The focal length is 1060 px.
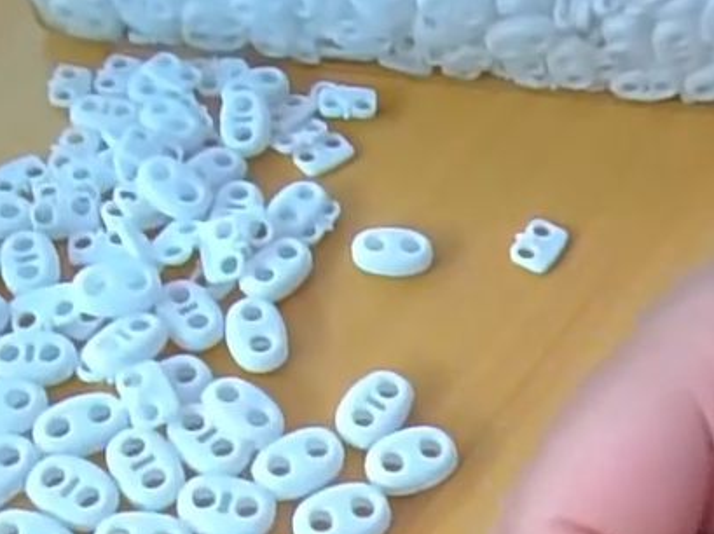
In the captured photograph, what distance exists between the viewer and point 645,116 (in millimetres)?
342

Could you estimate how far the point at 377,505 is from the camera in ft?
0.800

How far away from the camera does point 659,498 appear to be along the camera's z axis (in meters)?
0.128

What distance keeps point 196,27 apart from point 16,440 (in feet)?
0.498

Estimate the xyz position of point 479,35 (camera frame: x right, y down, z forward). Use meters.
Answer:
(0.038, -0.072, 0.327)

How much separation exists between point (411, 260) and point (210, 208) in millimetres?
60

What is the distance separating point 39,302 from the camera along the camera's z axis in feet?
0.922

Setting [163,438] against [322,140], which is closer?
[163,438]

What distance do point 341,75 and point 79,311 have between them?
0.411 feet

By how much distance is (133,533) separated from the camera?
0.238 meters

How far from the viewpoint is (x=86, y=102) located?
1.087 feet

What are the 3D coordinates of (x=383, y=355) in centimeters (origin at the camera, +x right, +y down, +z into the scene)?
(0.7, 2.3, 27.8)

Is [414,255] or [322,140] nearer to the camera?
[414,255]

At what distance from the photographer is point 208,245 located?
11.49 inches

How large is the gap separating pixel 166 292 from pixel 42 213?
0.048 metres

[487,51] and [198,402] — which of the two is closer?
[198,402]

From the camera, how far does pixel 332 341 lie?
0.920 ft

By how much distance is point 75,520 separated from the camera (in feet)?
0.790

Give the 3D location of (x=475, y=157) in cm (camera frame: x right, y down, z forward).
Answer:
(3.7, -3.4, 32.8)

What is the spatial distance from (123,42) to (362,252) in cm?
12.4

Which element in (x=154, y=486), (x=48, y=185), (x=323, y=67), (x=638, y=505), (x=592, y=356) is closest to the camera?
(x=638, y=505)

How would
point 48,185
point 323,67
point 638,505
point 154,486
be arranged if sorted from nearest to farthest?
point 638,505 → point 154,486 → point 48,185 → point 323,67

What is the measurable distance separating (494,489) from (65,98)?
18.8cm
